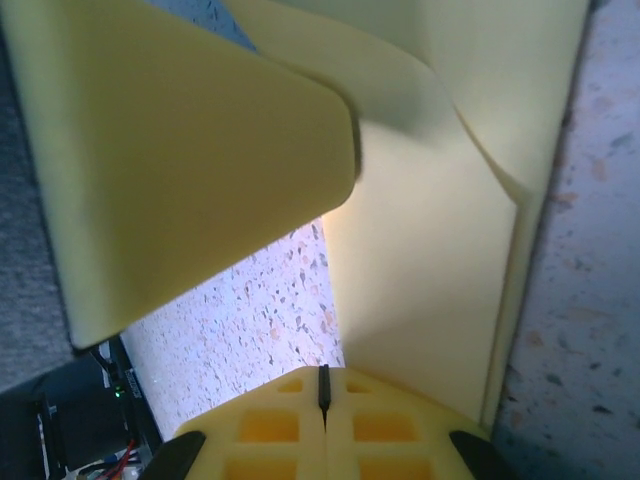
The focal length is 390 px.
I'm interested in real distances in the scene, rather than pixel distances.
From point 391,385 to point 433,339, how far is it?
0.02 m

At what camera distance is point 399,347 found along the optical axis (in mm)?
79

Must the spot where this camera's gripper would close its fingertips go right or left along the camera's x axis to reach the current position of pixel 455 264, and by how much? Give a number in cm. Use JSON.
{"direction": "right", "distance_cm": 2.1}

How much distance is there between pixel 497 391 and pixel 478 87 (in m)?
0.05

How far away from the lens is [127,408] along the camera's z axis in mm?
371

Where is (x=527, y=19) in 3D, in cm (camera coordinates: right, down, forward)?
(2.7, -2.9, 5.0)

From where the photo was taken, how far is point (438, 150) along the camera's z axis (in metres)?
0.06

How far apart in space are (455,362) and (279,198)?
43mm

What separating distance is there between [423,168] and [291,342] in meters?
0.07

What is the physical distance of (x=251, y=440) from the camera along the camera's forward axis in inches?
2.74

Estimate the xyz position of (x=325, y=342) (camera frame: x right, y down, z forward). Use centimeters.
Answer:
(0.1, 2.6, 10.3)

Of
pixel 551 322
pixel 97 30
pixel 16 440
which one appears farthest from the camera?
pixel 16 440

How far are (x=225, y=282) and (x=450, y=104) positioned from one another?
11.6 cm

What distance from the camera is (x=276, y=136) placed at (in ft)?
0.17

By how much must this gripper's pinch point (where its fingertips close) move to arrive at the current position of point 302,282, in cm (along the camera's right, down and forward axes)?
(-0.7, -2.4, 1.5)

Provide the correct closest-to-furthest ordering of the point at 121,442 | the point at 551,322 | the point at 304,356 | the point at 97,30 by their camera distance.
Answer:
the point at 97,30, the point at 551,322, the point at 304,356, the point at 121,442

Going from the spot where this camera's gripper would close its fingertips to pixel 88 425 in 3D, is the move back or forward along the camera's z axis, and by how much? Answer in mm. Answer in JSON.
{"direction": "forward", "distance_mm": 261}

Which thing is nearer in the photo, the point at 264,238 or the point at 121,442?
the point at 264,238

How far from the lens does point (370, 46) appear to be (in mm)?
70

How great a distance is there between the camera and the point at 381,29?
0.223 feet

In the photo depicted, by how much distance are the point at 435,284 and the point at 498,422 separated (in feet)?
0.08

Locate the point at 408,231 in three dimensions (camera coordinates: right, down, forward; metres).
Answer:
(0.016, -0.002, 0.072)

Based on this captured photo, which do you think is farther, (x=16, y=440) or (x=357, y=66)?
(x=16, y=440)

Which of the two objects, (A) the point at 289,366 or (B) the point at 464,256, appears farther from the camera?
(A) the point at 289,366

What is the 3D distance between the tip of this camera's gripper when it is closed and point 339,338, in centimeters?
1.2

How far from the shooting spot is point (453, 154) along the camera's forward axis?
0.203ft

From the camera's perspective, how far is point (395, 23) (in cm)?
6.5
